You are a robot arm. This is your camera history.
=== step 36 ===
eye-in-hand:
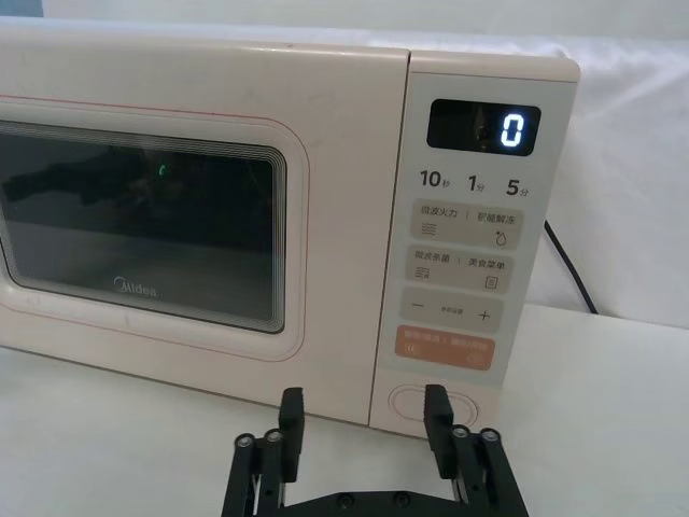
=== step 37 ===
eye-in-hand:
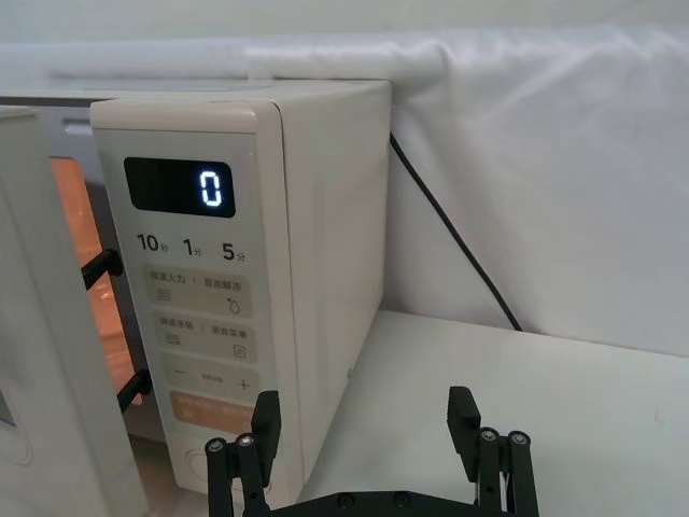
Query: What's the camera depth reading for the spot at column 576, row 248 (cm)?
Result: 41.3 cm
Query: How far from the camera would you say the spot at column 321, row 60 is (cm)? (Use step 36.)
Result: 21.5 cm
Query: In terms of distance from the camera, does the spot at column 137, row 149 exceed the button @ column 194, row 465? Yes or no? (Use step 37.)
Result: no
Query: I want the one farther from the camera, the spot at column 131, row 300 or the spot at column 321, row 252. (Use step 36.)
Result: the spot at column 131, row 300
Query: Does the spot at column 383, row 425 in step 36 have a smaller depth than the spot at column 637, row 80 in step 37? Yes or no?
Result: yes
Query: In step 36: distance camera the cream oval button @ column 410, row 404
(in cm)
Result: 28.0 cm
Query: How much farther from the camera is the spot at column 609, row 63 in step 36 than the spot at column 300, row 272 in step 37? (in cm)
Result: 19.6 cm
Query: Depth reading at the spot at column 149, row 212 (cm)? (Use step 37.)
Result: 19.1 cm
